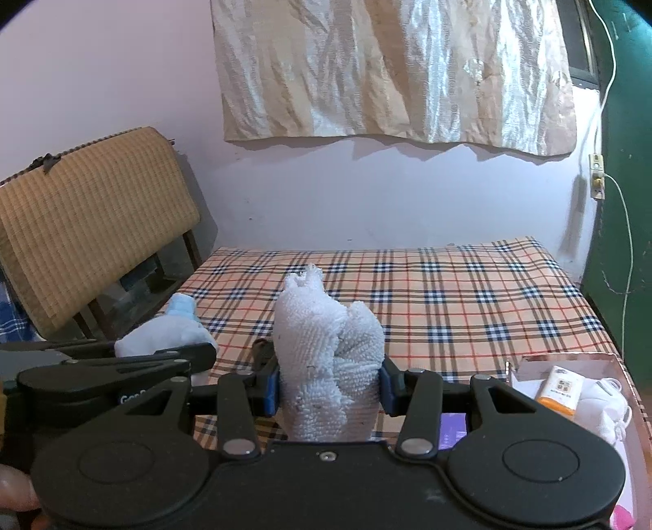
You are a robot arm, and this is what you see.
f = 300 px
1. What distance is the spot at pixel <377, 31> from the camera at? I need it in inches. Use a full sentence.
The spot at pixel <377, 31> has a depth from the camera of 27.6 inches.
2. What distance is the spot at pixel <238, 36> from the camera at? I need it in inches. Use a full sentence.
The spot at pixel <238, 36> has a depth from the camera of 28.9 inches.
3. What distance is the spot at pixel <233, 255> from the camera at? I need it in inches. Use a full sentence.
The spot at pixel <233, 255> has a depth from the camera of 30.6 inches.
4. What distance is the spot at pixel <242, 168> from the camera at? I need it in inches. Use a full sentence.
The spot at pixel <242, 168> has a depth from the camera of 43.2 inches.
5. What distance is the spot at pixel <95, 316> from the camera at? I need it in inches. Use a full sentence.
The spot at pixel <95, 316> has a depth from the camera of 31.3 inches.
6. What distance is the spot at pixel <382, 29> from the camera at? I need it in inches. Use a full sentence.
The spot at pixel <382, 29> has a depth from the camera of 27.2 inches.
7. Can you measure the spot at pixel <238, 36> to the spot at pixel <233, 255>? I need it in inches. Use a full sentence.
In the real scene, the spot at pixel <238, 36> and the spot at pixel <233, 255> are separated by 30.4 inches, point to point.
